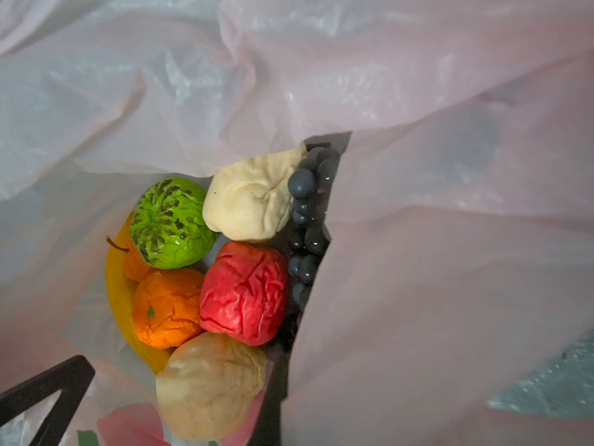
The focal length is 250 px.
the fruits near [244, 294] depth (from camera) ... 159 millimetres
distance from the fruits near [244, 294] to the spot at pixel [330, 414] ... 98 millimetres
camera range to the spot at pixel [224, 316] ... 164 millimetres
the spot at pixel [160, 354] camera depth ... 219 millimetres
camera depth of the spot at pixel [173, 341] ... 204 millimetres
